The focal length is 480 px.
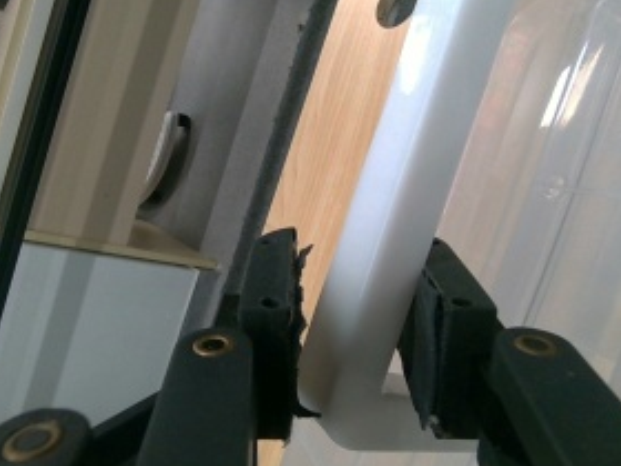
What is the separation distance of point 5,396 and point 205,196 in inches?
34.89

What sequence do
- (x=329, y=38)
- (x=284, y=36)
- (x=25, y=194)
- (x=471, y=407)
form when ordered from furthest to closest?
(x=284, y=36) → (x=25, y=194) → (x=329, y=38) → (x=471, y=407)

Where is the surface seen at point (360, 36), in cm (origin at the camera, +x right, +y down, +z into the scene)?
(4.8, -19.1, 47.3)

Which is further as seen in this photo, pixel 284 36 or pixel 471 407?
pixel 284 36

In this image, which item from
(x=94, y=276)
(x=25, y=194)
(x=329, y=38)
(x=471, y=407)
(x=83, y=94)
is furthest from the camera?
(x=94, y=276)

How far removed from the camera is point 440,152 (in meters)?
0.090

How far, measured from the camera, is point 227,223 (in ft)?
5.414

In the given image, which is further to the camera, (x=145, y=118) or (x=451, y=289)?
(x=145, y=118)

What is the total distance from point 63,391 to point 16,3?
1045mm

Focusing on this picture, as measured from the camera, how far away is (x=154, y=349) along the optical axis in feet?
5.036

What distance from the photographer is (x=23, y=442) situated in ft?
0.187

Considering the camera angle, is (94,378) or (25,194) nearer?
(25,194)

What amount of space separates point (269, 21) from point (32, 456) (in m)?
1.820

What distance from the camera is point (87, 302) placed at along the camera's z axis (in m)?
1.354

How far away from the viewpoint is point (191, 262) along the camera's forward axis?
1554 millimetres

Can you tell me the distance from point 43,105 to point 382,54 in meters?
0.737

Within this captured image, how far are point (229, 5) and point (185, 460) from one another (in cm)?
210.0

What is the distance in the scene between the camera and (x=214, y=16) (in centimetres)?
199.1

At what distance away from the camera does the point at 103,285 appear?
4.509ft

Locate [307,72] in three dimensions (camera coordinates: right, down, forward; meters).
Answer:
(-0.012, -0.497, 1.497)

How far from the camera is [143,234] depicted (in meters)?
1.729

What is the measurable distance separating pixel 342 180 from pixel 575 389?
0.393 metres

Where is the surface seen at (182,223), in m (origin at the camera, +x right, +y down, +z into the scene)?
(-0.495, -0.039, 1.854)
